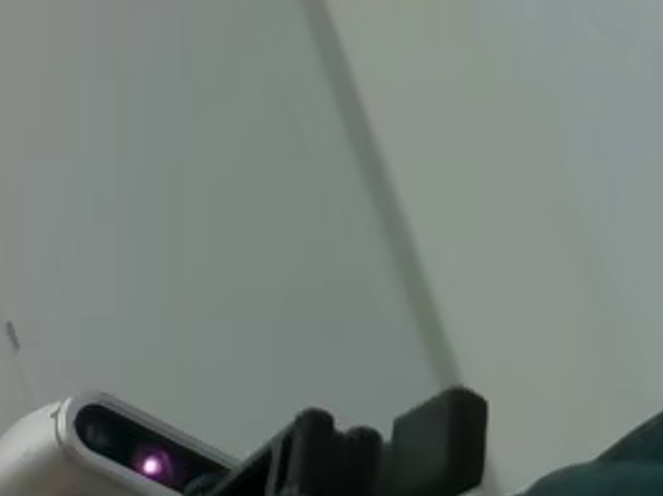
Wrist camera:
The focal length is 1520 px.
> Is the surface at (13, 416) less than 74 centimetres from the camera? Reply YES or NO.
NO
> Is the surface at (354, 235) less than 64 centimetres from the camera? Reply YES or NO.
NO
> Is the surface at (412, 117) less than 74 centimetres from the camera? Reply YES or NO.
NO
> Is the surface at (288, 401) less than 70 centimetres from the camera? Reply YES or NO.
NO
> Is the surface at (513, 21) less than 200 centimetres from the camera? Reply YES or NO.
YES
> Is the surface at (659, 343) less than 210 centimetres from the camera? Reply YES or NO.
YES
